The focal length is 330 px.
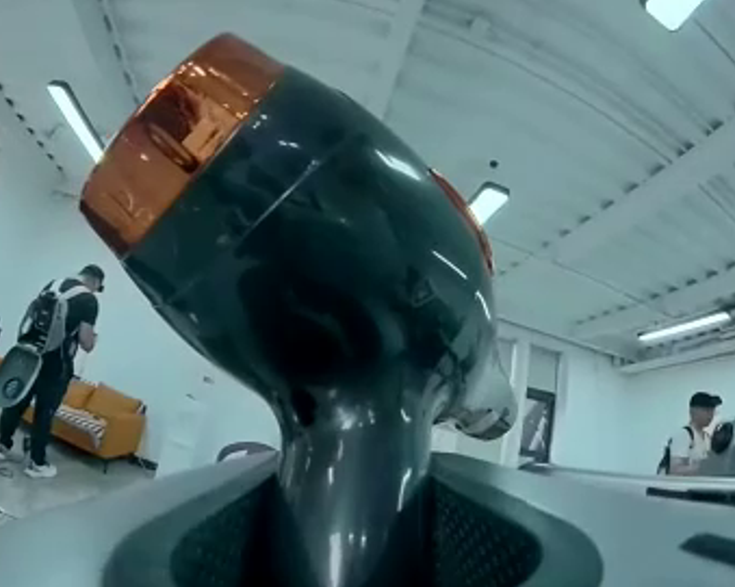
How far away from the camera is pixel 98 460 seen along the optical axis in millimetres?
2304

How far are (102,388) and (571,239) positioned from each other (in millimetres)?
4724

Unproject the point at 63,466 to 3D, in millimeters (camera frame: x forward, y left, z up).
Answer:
(1848, 2438, -1417)

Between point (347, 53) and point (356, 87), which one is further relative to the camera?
point (356, 87)

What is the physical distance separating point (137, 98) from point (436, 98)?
2.271 m

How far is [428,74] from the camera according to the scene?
162.5 centimetres

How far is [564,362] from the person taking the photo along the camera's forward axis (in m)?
4.394

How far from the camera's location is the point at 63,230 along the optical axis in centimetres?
318.3

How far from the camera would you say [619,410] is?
4366mm

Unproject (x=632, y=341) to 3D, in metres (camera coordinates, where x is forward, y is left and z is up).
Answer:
(4.209, -4.007, -0.714)

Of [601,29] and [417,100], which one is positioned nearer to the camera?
[601,29]

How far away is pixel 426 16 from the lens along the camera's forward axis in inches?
51.41

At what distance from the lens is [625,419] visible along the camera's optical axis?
425.4 centimetres

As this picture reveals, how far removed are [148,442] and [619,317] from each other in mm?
5663

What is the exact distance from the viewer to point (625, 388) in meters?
4.513

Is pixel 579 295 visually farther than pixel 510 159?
Yes

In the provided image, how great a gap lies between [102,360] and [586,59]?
4.734 metres

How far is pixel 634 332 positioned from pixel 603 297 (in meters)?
1.221

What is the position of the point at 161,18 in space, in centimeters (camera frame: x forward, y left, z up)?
(140.9, 121.9, 167.5)

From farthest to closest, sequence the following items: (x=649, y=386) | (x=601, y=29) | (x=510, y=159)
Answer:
(x=649, y=386), (x=510, y=159), (x=601, y=29)

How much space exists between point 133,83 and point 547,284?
4.407 metres

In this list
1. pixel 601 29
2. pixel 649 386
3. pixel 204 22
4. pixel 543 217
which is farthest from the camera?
pixel 649 386

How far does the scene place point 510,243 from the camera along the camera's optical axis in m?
2.962
